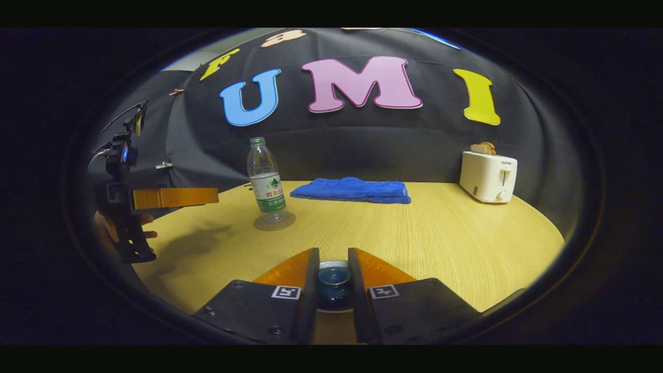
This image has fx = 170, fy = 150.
Q: Depth reading at the point at 306,174, in millimeters? Number only.
A: 666
Q: Between the point at 408,230 and the point at 363,221, how far is it, in millimeters? Number only.
A: 101
Q: Figure out whether the point at 408,230 or the point at 363,221 is nearer the camera.
A: point at 408,230
Q: How far away does the point at 300,125 sit from the point where this was shot, in millimeters? Number only.
A: 557
Q: In terms of depth, which comes first from the camera: the point at 330,150 or the point at 265,212?
A: point at 265,212
Q: Camera distance of the point at 410,242, in millimeters? Number only.
A: 252
Q: Determine the distance from the point at 330,150 to the point at 410,242. I need it in millimeters. Number only.
A: 451
